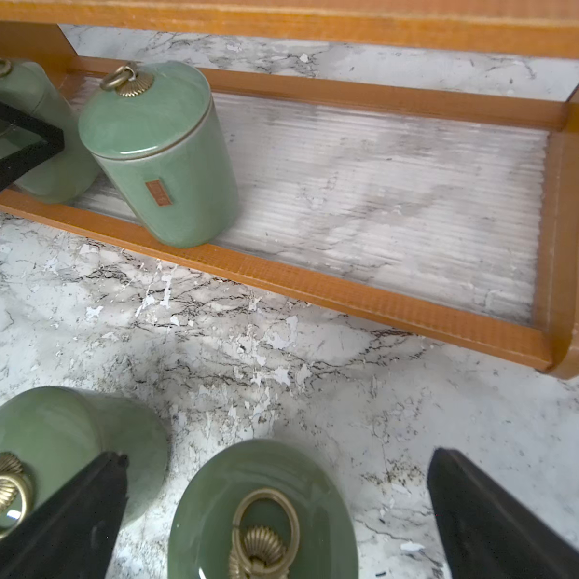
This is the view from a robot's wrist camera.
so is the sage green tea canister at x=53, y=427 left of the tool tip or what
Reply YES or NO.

YES

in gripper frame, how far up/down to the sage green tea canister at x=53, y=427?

The gripper should go 33 mm down.

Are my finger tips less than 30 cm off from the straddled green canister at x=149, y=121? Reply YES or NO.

YES

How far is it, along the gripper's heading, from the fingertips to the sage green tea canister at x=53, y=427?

Something like 44 mm.

